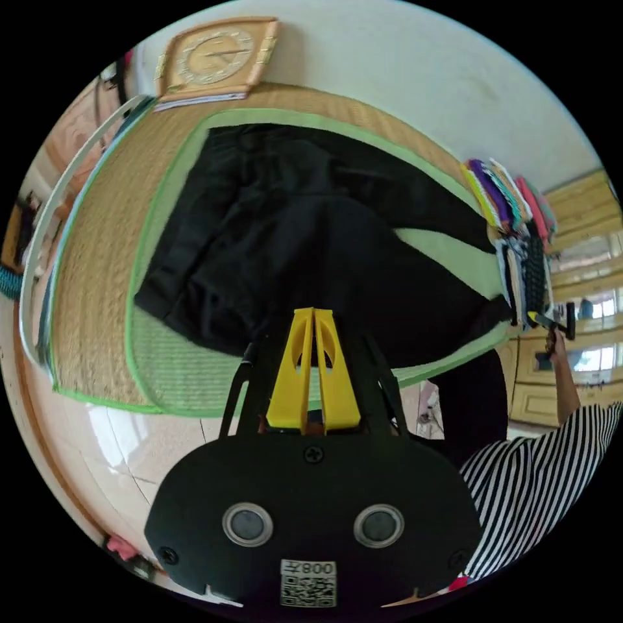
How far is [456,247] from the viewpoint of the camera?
0.420 meters

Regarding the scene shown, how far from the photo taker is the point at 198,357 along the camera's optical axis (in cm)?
21.0

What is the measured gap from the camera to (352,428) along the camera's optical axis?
0.062m

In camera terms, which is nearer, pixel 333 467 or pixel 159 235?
pixel 333 467

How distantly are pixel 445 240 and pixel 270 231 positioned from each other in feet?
1.522

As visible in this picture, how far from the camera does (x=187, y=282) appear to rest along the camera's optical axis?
0.210m

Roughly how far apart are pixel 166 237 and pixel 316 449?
1.052 feet

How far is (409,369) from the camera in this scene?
11.57 inches

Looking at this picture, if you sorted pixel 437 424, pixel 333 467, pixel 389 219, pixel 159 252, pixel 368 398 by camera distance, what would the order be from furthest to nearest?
1. pixel 437 424
2. pixel 389 219
3. pixel 159 252
4. pixel 368 398
5. pixel 333 467

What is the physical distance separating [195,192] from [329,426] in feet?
1.143

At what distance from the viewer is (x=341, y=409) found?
66mm

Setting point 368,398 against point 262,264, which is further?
point 262,264

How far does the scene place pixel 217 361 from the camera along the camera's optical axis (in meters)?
0.217

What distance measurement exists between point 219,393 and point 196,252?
194 mm

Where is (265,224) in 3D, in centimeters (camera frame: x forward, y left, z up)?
(23.7, 7.1, 13.5)

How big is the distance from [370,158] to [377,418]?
0.503 meters

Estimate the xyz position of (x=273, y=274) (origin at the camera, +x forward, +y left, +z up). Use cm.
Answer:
(24.3, 5.7, 6.0)

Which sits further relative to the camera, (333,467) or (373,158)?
(373,158)

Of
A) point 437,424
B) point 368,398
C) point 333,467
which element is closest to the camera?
point 333,467

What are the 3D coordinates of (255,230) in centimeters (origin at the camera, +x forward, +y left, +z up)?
(23.4, 8.5, 12.5)

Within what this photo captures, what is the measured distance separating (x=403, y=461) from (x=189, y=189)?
1.281ft

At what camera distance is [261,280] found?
238 mm

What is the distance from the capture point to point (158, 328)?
7.73 inches
